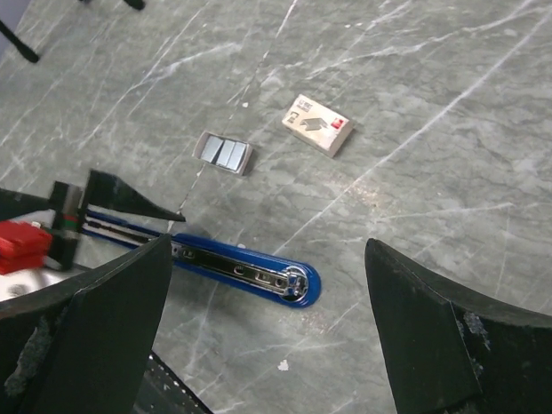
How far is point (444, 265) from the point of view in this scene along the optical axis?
25.0 centimetres

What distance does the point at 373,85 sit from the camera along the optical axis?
11.79 inches

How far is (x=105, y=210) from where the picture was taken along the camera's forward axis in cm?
40.1

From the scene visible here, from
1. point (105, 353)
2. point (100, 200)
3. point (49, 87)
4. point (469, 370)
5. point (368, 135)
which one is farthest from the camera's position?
point (49, 87)

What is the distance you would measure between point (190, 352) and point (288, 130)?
0.224 m

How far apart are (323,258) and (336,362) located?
8.0cm

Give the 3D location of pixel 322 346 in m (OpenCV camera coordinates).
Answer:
(0.036, 0.109, 0.274)

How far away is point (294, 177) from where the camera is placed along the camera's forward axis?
12.34 inches

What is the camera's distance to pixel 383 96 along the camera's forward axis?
294mm

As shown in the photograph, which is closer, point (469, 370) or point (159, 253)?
point (469, 370)

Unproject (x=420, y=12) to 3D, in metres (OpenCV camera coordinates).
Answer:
(0.124, -0.167, 0.295)

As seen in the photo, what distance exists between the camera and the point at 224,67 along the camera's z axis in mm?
375

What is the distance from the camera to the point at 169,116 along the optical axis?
394 millimetres

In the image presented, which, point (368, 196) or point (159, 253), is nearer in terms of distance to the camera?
point (159, 253)

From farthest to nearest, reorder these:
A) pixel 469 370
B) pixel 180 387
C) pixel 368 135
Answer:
1. pixel 180 387
2. pixel 368 135
3. pixel 469 370

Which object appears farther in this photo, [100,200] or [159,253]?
[100,200]

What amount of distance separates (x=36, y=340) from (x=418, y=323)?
0.288 ft

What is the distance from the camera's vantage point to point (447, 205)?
25.6 centimetres

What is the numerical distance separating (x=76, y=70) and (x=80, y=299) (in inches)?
20.32

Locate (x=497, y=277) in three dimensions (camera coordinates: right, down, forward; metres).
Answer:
(0.150, 0.048, 0.235)

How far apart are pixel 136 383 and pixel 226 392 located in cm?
21.0

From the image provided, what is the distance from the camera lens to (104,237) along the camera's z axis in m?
0.381

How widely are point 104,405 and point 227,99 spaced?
31.6 centimetres
